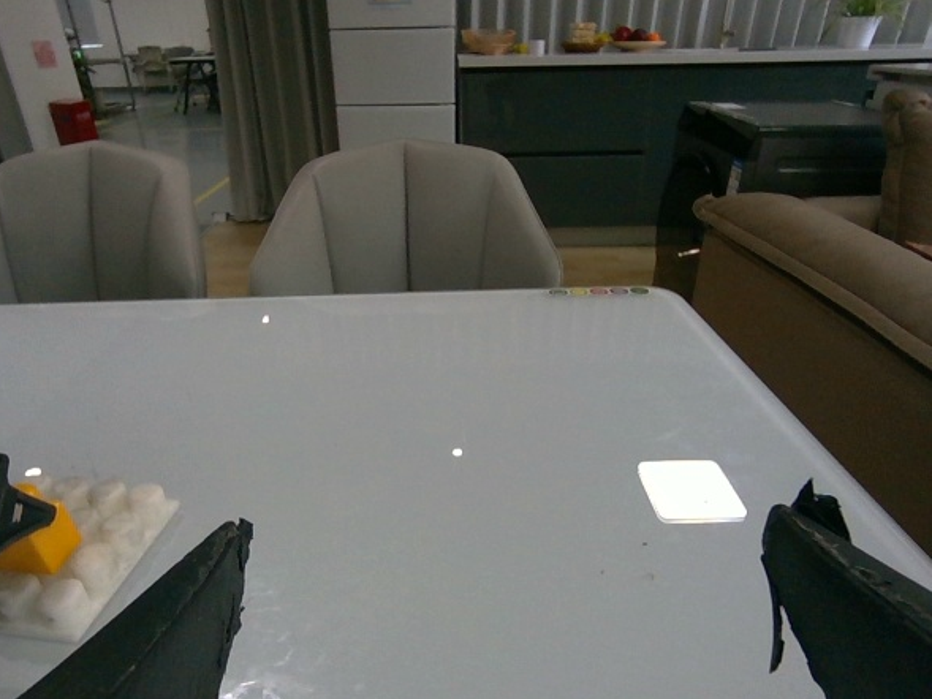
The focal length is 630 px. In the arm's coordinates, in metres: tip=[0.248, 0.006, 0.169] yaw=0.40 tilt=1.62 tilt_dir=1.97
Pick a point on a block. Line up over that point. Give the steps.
Block: at (35, 541)
Spot straight below the gripper: below the picture
Error right in the picture ≈ -0.255 m
Error up in the picture ≈ 0.215 m
Picture right, in the arm's axes = (cos(yaw), sin(yaw)) = (cos(0.40), sin(0.40)) = (0.921, 0.389)
Picture up, in the arm's axes = (-sin(yaw), cos(yaw)) = (-0.389, 0.921)
Move = error right × picture right + error up × picture up = -0.255 × (0.921, 0.389) + 0.215 × (-0.389, 0.921) = (-0.318, 0.099) m
New position = tip + move = (0.248, 0.006) + (-0.318, 0.099) = (-0.070, 0.105) m
Distance to move = √((-0.318)² + 0.099²) = 0.333 m
Lined up before the move (within 0.02 m)? 0.333 ≥ 0.02, so no
